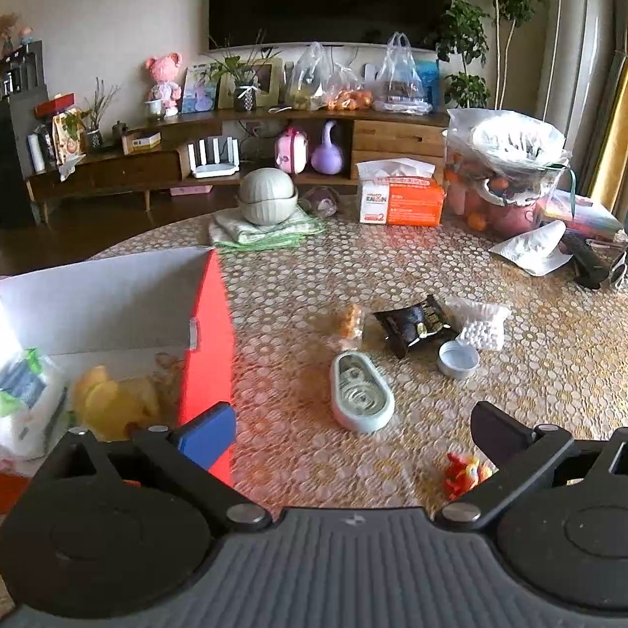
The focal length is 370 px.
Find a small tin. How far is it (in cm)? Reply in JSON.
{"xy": [457, 359], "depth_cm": 35.5}
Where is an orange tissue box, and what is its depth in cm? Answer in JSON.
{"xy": [401, 198], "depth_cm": 54.9}
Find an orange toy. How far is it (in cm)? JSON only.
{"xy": [351, 321], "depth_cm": 37.0}
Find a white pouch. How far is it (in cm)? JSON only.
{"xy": [535, 248], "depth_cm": 52.4}
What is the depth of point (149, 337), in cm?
33.7
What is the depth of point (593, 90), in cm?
119.3
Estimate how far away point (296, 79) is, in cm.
140.6
